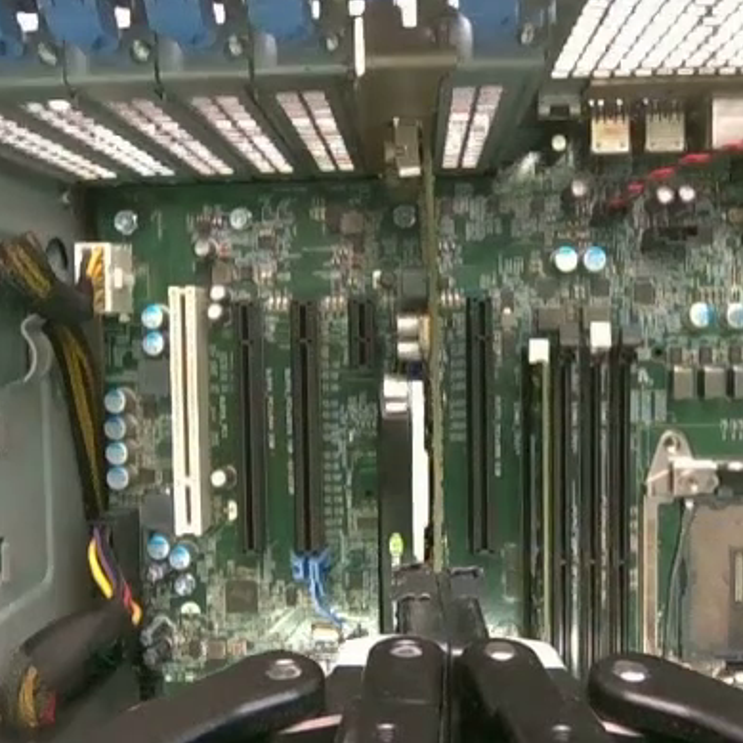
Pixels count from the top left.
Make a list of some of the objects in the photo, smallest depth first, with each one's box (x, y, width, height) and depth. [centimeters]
black memory slot: [521, 351, 25, 287]; 25.5 cm
white expansion slot: [168, 287, 42, 248]; 25.6 cm
black memory slot: [466, 298, 29, 254]; 25.8 cm
black expansion slot: [348, 298, 28, 71]; 26.0 cm
black memory slot: [546, 350, 33, 319]; 26.0 cm
black memory slot: [290, 300, 35, 252]; 26.2 cm
black memory slot: [233, 302, 34, 250]; 26.3 cm
black memory slot: [605, 350, 31, 301]; 26.3 cm
black memory slot: [577, 351, 30, 321]; 26.5 cm

